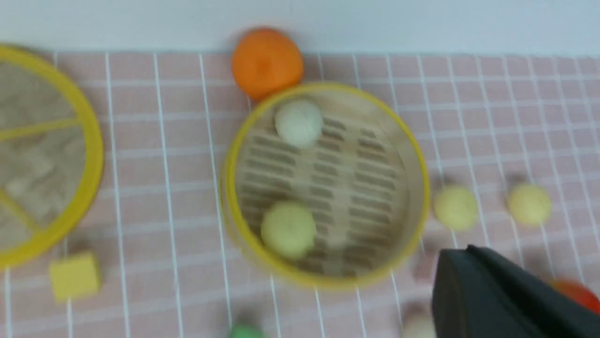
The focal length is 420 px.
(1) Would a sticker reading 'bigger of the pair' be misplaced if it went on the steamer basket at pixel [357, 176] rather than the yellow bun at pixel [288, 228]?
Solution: no
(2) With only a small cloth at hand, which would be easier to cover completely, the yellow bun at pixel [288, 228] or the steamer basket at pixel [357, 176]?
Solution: the yellow bun
